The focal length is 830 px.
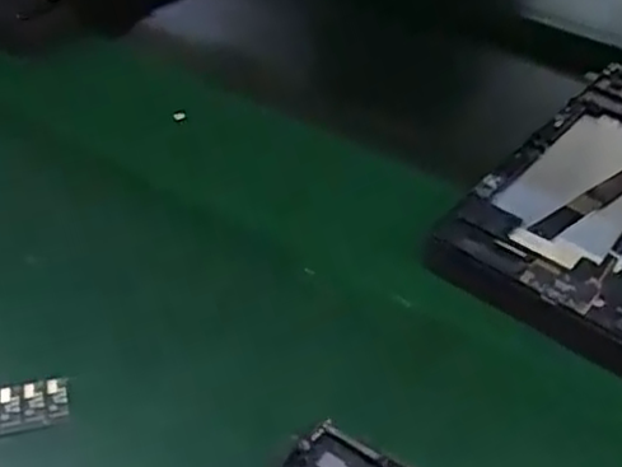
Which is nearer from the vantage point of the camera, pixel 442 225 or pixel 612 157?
pixel 442 225

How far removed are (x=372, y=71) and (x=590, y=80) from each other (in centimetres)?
65.2

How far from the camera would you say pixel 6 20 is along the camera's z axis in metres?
0.637

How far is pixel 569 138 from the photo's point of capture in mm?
523

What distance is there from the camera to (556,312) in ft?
1.351

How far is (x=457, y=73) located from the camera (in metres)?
0.946

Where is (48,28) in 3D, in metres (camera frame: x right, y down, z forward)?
(-0.205, -0.161, 0.660)

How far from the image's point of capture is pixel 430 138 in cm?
94.5

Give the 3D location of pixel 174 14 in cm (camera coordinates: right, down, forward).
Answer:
(-11.8, -19.0, 72.4)

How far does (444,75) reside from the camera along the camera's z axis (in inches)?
36.98

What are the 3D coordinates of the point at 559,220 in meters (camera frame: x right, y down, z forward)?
(0.139, -0.007, 0.459)

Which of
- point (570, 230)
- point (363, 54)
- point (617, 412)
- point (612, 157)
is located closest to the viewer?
point (617, 412)

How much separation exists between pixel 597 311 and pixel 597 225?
0.065 metres

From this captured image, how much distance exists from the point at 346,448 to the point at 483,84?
67.5 centimetres

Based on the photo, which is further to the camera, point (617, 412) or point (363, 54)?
point (363, 54)

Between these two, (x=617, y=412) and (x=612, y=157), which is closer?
(x=617, y=412)

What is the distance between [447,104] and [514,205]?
1.624ft

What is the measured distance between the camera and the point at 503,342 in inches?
16.51

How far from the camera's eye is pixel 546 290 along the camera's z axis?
0.413 metres

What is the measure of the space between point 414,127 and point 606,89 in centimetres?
38.3

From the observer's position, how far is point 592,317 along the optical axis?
403 millimetres

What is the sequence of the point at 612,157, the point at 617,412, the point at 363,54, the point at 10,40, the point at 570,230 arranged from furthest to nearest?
the point at 363,54 > the point at 10,40 > the point at 612,157 > the point at 570,230 > the point at 617,412

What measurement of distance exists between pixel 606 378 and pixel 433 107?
568 mm
